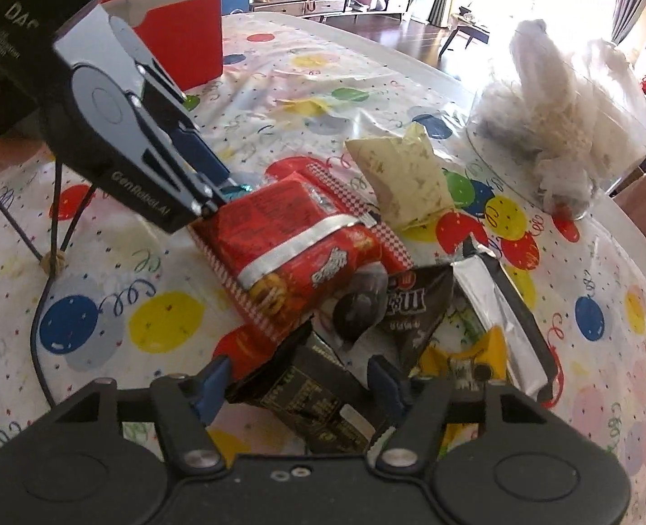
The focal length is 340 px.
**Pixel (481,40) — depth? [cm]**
239.4 cm

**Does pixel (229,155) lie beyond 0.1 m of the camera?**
Yep

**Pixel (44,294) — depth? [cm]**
16.2 cm

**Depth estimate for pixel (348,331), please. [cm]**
16.8 cm

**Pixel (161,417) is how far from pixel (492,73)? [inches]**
16.2 in

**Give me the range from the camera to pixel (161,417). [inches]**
2.5 in

